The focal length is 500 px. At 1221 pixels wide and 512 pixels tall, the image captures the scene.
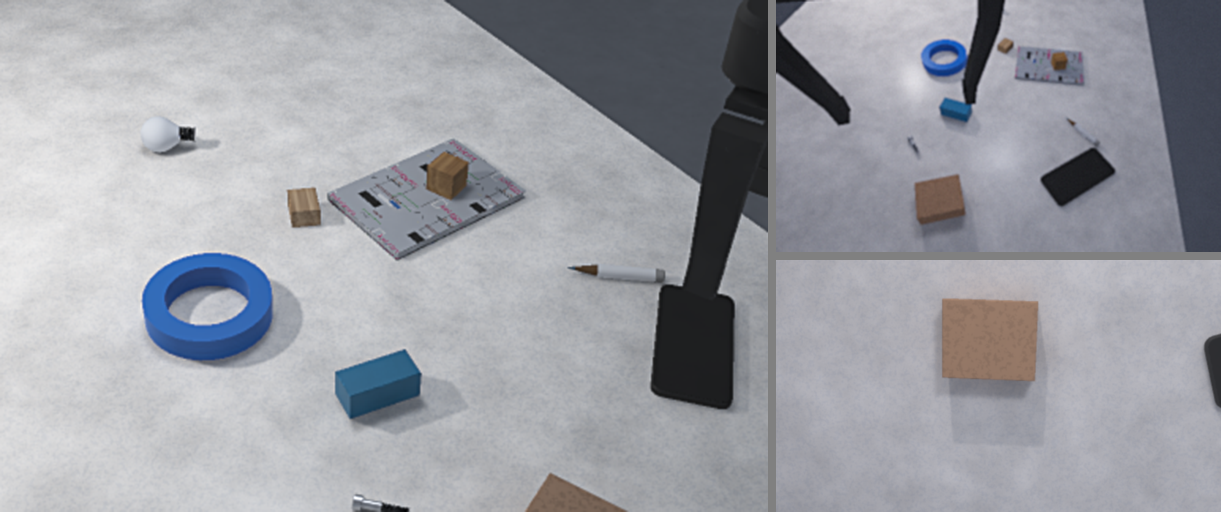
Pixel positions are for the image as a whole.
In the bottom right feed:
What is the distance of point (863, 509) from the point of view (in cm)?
50.3

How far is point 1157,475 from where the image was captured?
1.562 ft

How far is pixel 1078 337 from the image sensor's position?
0.458m

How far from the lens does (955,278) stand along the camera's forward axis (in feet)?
1.497

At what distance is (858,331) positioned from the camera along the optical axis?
0.471 metres

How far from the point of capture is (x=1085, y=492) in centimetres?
48.4

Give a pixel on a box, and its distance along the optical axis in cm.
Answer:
[989, 339], 42.9 cm

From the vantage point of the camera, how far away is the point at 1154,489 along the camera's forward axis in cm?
47.9

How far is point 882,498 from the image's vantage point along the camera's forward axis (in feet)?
1.638
